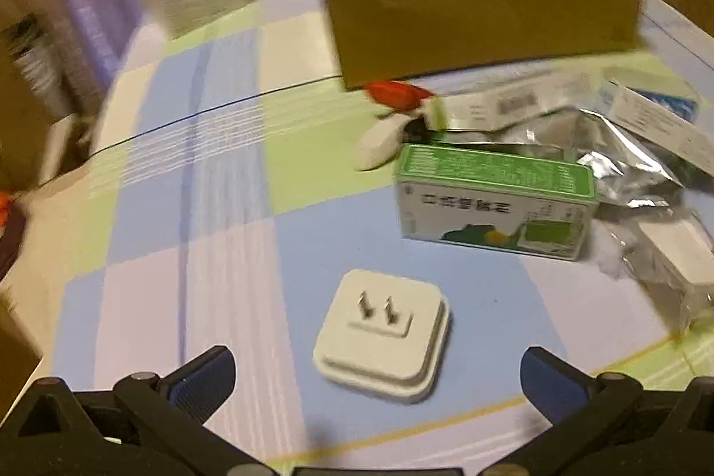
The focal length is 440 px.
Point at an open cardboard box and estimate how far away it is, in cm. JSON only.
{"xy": [475, 5], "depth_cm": 34.5}
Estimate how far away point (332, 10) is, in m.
0.330
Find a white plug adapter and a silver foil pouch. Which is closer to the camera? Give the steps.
White plug adapter: at (383, 332), depth ≈ 21.6 cm
Silver foil pouch: at (611, 157), depth ≈ 26.6 cm
Comparison: 21.6 < 26.6
Closer: white plug adapter
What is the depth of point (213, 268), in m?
0.291
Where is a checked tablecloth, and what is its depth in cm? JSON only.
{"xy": [218, 233], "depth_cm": 30.9}
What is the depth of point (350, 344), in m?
0.215
